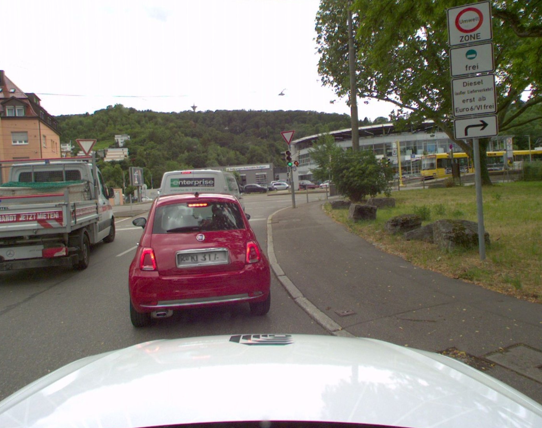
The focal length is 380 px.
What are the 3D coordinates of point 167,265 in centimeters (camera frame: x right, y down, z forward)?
(-113, 55, 408)

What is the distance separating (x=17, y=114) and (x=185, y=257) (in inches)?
2070

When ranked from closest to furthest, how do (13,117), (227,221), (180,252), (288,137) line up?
1. (180,252)
2. (227,221)
3. (288,137)
4. (13,117)

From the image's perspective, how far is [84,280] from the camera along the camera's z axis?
259 inches

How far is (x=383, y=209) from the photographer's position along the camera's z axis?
47.9 ft

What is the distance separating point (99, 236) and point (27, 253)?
2763mm

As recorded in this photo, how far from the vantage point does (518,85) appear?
9412 millimetres

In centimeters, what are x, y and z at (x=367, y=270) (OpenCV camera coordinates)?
(152, 88, 616)

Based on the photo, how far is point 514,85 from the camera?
9.58 meters

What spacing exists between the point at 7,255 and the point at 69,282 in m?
1.12

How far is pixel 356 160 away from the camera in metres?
18.4

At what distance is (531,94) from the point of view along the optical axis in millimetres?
26187

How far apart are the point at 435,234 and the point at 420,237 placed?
2.41 feet

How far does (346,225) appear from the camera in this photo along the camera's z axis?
11.2m

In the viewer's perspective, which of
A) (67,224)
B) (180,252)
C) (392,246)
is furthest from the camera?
(392,246)

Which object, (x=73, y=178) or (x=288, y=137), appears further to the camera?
(x=288, y=137)

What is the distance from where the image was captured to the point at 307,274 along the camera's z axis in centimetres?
618

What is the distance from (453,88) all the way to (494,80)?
545mm

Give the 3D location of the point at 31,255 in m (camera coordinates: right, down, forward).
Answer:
(-4.13, 0.71, 6.40)

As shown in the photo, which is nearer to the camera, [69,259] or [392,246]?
[69,259]

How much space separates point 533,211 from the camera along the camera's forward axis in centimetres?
1112

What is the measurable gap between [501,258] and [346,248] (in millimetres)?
2901

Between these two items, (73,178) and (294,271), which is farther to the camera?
(73,178)
